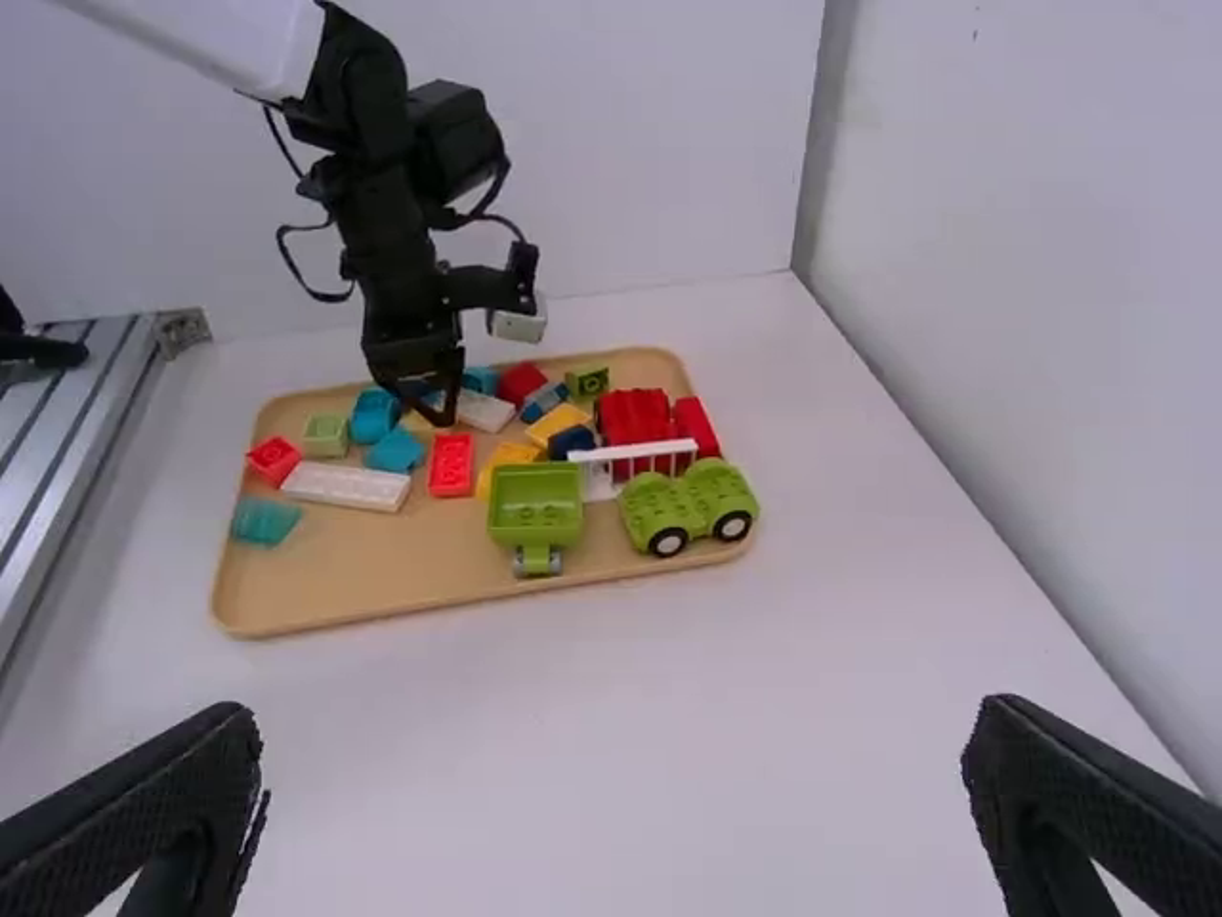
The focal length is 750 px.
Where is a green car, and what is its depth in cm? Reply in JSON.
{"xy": [669, 514], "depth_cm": 52.2}
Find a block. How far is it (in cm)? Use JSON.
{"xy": [316, 482], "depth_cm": 57.8}
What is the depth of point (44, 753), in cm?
43.4
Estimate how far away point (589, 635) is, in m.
0.489
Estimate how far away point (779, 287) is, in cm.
82.1
